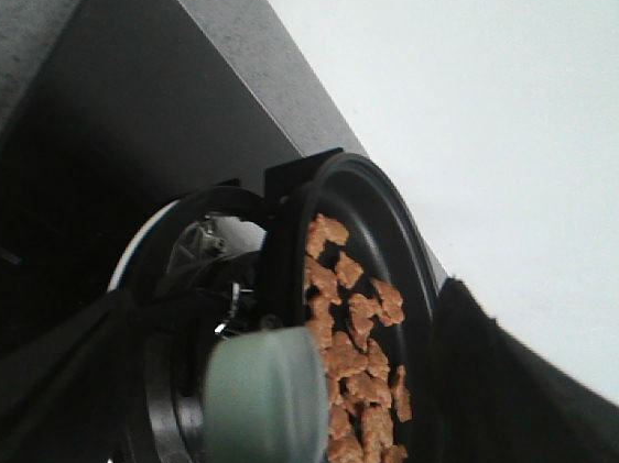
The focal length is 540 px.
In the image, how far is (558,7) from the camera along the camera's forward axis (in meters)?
0.38

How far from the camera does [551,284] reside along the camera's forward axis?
2.276 ft

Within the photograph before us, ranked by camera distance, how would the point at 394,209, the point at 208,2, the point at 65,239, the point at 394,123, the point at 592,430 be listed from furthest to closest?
the point at 394,123 → the point at 208,2 → the point at 394,209 → the point at 65,239 → the point at 592,430

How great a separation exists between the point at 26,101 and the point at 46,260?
0.197 ft

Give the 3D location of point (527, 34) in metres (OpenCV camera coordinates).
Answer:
(0.162, -0.147, 0.403)

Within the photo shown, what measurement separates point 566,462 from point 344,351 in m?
0.16

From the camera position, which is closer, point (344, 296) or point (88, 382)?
point (88, 382)

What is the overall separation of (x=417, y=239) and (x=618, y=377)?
2.628 ft

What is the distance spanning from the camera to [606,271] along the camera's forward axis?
0.66m

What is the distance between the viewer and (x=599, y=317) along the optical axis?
75.2cm

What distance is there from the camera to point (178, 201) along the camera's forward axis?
0.808ft

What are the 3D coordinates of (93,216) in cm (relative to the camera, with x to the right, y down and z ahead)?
(-8.7, -0.6, 21.7)

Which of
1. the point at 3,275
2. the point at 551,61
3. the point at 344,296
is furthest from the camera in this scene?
the point at 551,61

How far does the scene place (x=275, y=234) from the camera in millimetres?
188

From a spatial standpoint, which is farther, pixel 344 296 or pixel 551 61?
pixel 551 61

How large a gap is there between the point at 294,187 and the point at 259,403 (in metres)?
0.21

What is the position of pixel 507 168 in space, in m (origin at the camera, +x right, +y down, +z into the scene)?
(0.191, -0.061, 0.525)

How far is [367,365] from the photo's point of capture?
24.3 centimetres

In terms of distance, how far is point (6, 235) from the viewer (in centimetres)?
18.3

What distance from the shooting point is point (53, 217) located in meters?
0.20

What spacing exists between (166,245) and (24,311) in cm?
6.2

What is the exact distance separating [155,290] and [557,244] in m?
0.53

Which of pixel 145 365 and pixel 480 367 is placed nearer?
pixel 480 367
